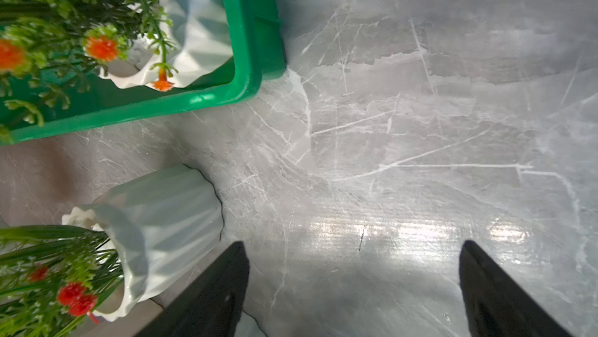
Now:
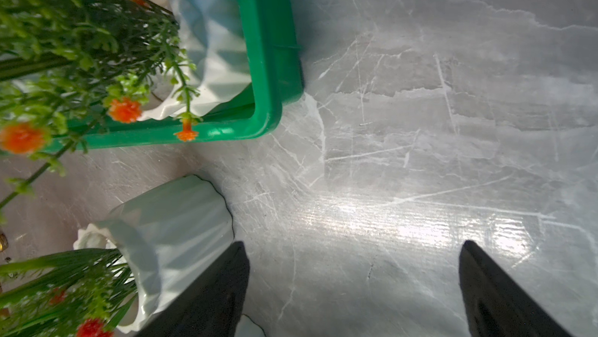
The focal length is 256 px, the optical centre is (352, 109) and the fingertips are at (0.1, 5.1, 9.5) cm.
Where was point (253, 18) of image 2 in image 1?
out of view
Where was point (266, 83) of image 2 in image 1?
[245, 46]
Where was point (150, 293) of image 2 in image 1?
[136, 274]
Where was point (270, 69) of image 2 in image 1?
[250, 34]
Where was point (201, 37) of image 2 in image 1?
[182, 2]
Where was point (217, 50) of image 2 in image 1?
[198, 17]
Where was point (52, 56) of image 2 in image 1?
[32, 2]
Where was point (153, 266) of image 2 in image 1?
[139, 246]
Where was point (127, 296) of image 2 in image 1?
[112, 279]
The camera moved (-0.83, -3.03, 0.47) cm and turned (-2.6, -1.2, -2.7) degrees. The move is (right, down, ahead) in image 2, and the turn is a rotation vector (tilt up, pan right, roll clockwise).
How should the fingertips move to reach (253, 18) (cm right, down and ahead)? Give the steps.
Match in image 1: out of view, so can't triangulate
Depth by eye ≈ 13.7 cm
Right of the camera ≈ -5.3 cm
Down from the camera ≈ -4.5 cm
From the fingertips = (right, down, depth) - fingertips = (-5.3, -4.5, 13.7) - (0.1, 5.1, 9.5) = (-5.4, -9.6, 4.2) cm
Between the fingers? no
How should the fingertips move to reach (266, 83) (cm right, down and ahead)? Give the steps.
Match in image 1: (245, 46)
Lens distortion: small
With the camera's turn undone = (245, 46) rotated by (2.6, 1.2, 2.7) degrees = (253, 29)
Disparity in y = 29 - 83 = -54 px
Pixels from centre = 29 - 109 = -80 px
Depth = (focal length * move down - pixels from centre * move ahead) / disparity = (256 * (-3.03) - (-80) * 0.47) / (-54) = (-775.68 - (-37.6)) / (-54) = -738.08 / (-54) = 13.7 cm
Right of the camera = (x - centre x) * depth / focal length = (266 - 352) * 13.7 / 256 = -4.6 cm
Down from the camera = (y - centre y) * depth / focal length = (83 - 109) * 13.7 / 256 = -1.4 cm
From the fingertips = (right, down, depth) - fingertips = (-4.6, -1.4, 13.7) - (0.1, 5.1, 9.5) = (-4.7, -6.5, 4.2) cm
Between the fingers? no
